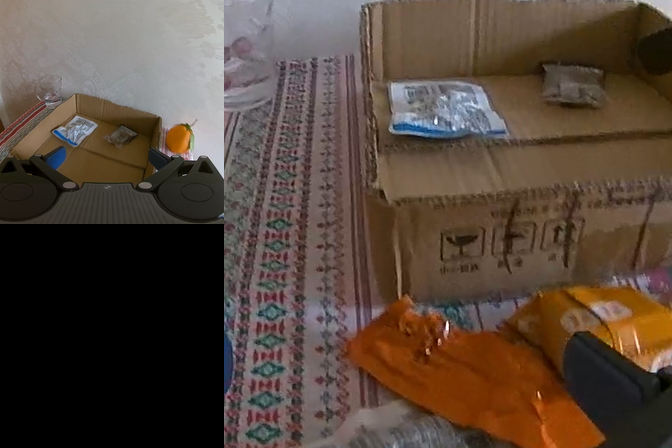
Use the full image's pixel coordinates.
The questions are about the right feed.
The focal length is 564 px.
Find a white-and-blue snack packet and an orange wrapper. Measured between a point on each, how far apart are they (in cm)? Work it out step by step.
White-and-blue snack packet: at (447, 110), depth ≈ 37.4 cm
Orange wrapper: at (481, 378), depth ≈ 22.6 cm
Difference across the image ≈ 13.6 cm
Depth difference = 37.4 − 22.6 = 14.8 cm
Straight-line distance = √(difference across the image² + depth difference²) = √(13.6² + 14.8²) = 20.1 cm
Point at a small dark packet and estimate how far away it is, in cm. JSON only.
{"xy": [573, 85], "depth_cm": 40.6}
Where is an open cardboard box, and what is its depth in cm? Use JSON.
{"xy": [557, 219], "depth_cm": 25.0}
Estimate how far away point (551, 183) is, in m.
0.34
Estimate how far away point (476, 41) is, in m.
0.45
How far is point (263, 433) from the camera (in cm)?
22.9
